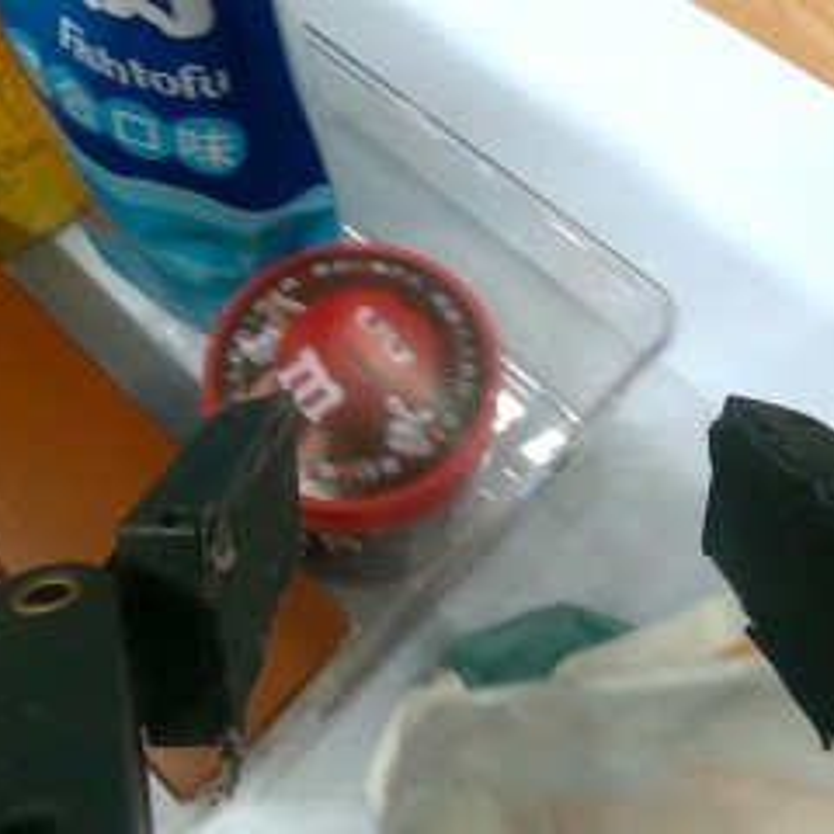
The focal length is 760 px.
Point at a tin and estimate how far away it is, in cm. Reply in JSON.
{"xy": [366, 387], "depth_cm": 16.1}
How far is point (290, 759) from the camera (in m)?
0.203
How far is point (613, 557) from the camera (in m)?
0.228
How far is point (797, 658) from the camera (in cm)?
8.1
